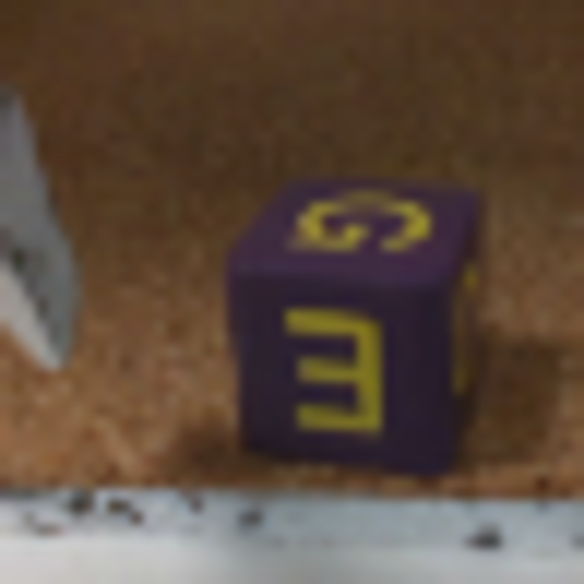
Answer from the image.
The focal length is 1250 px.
Estimate depth: the spot at pixel (351,387). Report lengths in m. Return JSON.
=> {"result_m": 0.197}
Point to the purple block, then give the depth in m. Return JSON.
=> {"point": [363, 327], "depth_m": 0.191}
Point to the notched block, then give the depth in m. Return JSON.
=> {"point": null, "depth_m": null}
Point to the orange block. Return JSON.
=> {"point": null}
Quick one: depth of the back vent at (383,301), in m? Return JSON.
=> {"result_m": null}
